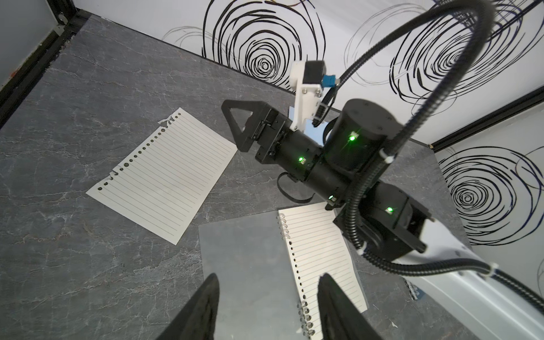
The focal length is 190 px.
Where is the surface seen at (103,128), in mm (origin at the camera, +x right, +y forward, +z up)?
(-278, 317, 67)

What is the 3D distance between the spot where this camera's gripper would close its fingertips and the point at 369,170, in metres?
0.147

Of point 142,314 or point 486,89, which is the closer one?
point 142,314

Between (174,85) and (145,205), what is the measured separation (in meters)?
0.245

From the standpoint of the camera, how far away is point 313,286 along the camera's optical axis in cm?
35.1

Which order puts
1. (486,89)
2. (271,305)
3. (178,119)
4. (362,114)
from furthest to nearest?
(486,89) → (178,119) → (271,305) → (362,114)

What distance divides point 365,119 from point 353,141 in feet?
0.076

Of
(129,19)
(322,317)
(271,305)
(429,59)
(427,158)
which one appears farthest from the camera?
(427,158)

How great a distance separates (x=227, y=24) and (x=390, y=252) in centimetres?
52.5

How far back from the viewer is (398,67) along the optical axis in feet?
1.721

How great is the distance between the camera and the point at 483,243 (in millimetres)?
620

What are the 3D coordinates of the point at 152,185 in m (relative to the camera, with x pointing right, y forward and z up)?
(-0.194, 0.313, -0.021)

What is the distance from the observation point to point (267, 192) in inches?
15.40

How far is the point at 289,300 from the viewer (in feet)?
1.070

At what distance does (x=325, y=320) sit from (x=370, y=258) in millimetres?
163

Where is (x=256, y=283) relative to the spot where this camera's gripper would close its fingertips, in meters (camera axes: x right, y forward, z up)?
(-0.023, 0.221, -0.123)

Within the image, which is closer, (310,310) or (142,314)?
(142,314)

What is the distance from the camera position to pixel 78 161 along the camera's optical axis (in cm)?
28.6

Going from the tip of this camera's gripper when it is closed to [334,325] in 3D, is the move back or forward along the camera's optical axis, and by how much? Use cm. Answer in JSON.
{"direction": "back", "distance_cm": 2.2}

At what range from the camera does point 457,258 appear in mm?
194

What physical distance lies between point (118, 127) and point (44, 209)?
144 mm

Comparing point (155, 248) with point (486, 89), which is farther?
point (486, 89)

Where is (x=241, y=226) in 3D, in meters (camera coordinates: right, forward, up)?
(-0.052, 0.343, -0.092)

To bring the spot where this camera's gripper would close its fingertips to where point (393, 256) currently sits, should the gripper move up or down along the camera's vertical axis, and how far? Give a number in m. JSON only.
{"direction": "down", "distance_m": 0.035}

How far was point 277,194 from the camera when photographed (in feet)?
1.310

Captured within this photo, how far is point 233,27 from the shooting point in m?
0.451

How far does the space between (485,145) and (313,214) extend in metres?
0.720
